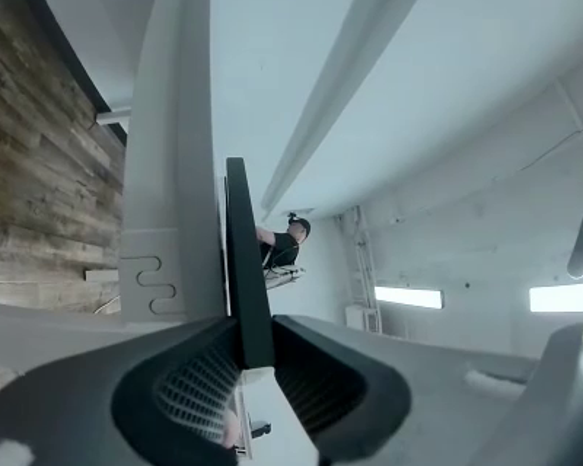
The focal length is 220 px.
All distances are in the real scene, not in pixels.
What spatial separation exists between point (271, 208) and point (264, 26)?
2473mm

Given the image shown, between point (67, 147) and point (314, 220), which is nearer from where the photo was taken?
point (67, 147)

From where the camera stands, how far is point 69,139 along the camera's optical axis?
614 mm

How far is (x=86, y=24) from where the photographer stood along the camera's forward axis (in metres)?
0.359

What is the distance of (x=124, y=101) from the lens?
794mm

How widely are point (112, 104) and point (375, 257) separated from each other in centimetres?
391.4

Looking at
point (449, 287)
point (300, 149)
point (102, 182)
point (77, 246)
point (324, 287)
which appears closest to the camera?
point (77, 246)

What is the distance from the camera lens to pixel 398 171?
91.59 inches

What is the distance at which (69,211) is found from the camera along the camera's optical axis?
659 mm

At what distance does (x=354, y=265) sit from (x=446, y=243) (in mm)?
1850

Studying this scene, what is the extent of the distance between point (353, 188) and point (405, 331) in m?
2.350

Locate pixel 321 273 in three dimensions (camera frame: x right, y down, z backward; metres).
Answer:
(0.556, 0.742, -4.113)

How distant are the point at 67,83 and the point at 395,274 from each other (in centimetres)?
402.8

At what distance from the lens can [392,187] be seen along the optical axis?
112.94 inches

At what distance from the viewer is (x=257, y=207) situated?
3.292 metres

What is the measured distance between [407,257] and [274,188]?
2116mm

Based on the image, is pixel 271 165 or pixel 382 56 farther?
pixel 271 165

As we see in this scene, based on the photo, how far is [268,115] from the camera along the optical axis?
4.111 feet

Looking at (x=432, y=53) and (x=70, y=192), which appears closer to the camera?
(x=70, y=192)

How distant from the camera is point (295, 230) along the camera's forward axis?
6.422 feet

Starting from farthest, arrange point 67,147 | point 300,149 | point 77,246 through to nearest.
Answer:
point 300,149, point 77,246, point 67,147

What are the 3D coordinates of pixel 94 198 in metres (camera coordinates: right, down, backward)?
(-1.010, -0.151, -0.849)

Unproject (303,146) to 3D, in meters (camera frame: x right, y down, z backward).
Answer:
(0.115, -0.702, -1.712)
